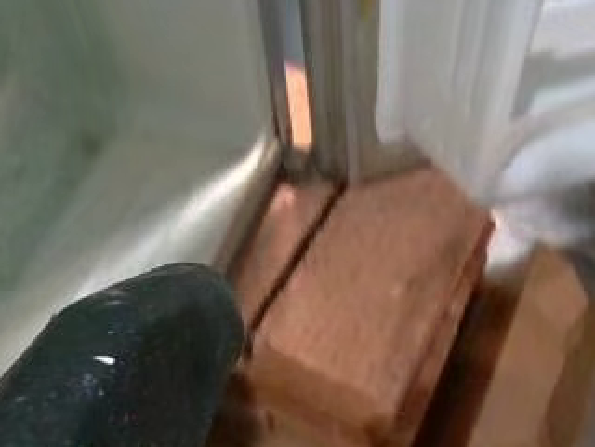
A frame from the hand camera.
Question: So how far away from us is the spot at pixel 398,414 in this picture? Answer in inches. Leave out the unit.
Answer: 18.6

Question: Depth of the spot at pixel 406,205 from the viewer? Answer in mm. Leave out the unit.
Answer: 510

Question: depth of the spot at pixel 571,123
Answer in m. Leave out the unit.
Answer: 0.361

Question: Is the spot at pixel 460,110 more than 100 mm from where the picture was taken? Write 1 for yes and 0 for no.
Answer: 1

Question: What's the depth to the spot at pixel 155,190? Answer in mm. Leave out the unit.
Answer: 455

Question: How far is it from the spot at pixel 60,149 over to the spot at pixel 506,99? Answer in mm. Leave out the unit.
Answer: 257

